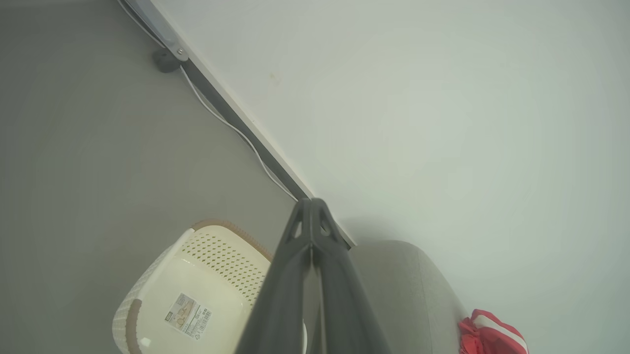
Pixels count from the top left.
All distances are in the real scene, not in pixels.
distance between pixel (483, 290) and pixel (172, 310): 118 cm
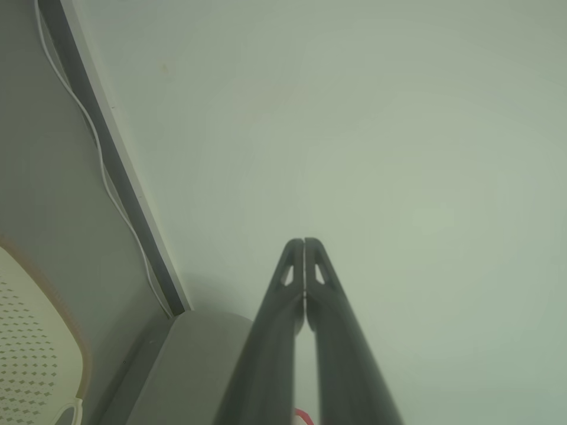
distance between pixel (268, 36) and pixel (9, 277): 56 cm
